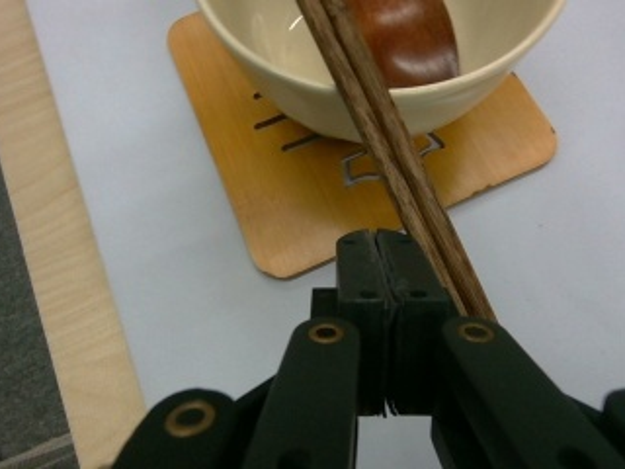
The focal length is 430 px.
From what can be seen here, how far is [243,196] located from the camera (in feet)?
0.59

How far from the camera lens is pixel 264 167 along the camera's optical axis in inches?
7.20

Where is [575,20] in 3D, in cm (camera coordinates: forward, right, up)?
(19.6, 12.7, 10.4)

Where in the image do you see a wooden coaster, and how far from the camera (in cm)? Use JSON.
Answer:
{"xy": [305, 208], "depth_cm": 17.6}

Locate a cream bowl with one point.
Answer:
[317,81]

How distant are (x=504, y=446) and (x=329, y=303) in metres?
0.04

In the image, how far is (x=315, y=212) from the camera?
0.574ft

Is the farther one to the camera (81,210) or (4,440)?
(4,440)

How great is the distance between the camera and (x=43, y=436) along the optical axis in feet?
2.57

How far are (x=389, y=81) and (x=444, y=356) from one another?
0.397 ft

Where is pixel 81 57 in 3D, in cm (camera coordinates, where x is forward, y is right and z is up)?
(21.3, -11.3, 8.6)

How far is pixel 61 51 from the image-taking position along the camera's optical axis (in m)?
0.21

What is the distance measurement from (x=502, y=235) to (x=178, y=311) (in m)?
0.14

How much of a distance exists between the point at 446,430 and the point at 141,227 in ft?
0.50

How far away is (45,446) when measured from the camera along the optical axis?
2.552 feet

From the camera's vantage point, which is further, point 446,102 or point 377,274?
point 446,102

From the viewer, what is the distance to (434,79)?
0.16 meters

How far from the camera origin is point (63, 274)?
0.659 feet

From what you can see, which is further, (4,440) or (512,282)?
(4,440)
